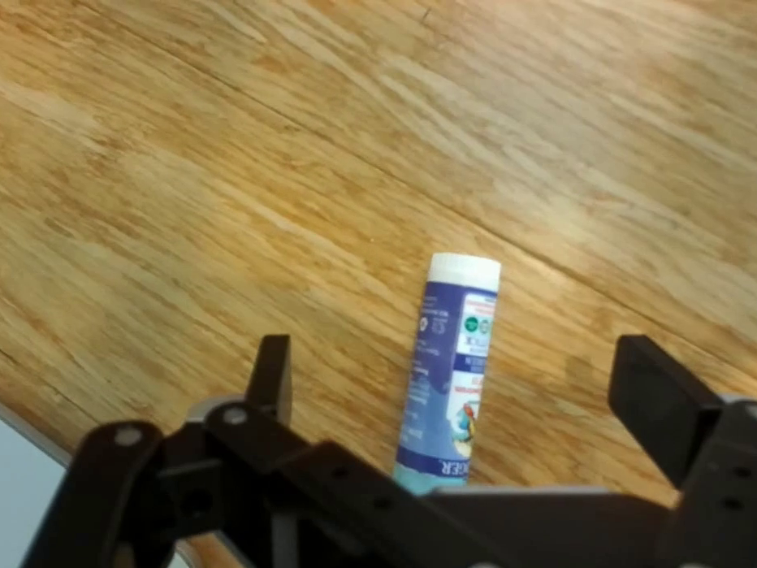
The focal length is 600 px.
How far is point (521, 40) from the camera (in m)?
0.208
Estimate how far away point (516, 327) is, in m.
0.203
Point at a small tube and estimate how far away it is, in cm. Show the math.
Pixel: (456, 315)
Endpoints: (412, 369), (481, 381)
Apparent span = √((481 − 412)² + (381 − 369)²) = 70 px
Physical span ≈ 2.2 cm
Depth = focal length × physical span / apparent span = 600 × 2.2 / 70 = 18.9 cm
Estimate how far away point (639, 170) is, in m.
0.197
